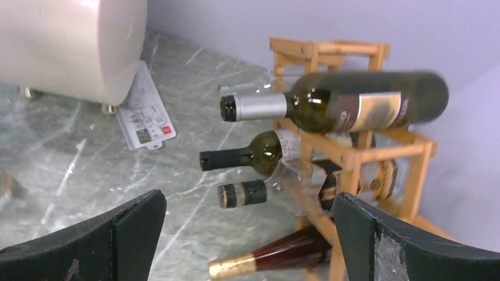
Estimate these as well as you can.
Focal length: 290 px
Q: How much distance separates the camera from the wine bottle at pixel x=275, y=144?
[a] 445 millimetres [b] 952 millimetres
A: a
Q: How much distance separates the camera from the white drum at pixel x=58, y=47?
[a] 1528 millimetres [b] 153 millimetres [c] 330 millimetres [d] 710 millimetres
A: c
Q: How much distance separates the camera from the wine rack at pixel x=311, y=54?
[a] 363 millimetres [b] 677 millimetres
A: a
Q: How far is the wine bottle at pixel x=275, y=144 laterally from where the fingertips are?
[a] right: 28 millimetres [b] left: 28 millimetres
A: a
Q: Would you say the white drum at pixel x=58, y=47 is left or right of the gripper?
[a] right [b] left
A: b
